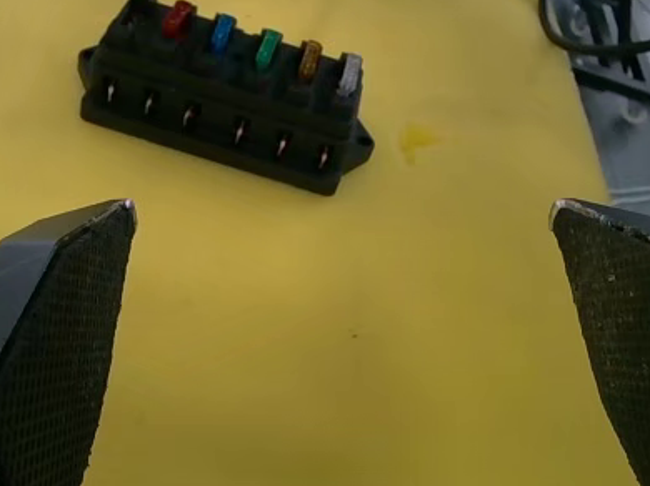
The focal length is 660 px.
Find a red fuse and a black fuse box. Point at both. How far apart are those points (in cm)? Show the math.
Red fuse: at (175, 22), depth ≈ 22.9 cm
Black fuse box: at (175, 79), depth ≈ 22.6 cm
Gap in the image plane ≈ 2.0 cm
Depth gap = 22.9 − 22.6 = 0.3 cm
Distance = √(gap in the image plane² + depth gap²) = √(2.0² + 0.3²) = 2.0 cm
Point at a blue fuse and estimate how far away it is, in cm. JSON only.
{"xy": [224, 25], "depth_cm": 23.5}
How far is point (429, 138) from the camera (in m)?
0.276
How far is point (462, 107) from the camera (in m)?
0.296
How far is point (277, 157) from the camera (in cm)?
23.5
